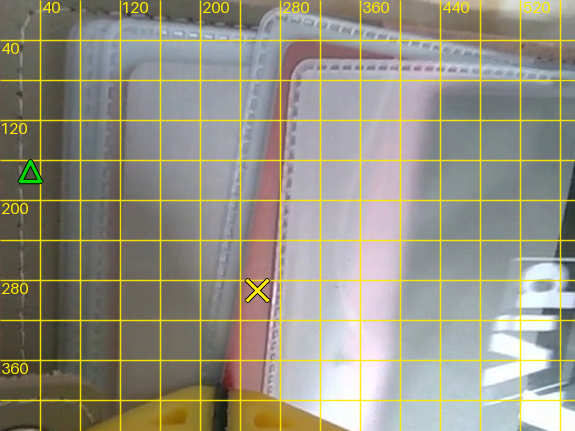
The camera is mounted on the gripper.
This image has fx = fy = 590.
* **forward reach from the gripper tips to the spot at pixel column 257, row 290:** 5 millimeters
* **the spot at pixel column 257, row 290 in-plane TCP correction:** Right: 6 millimeters, up: 21 millimeters
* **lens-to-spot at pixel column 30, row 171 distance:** 77 millimeters
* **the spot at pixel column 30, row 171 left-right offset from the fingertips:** Left: 25 millimeters
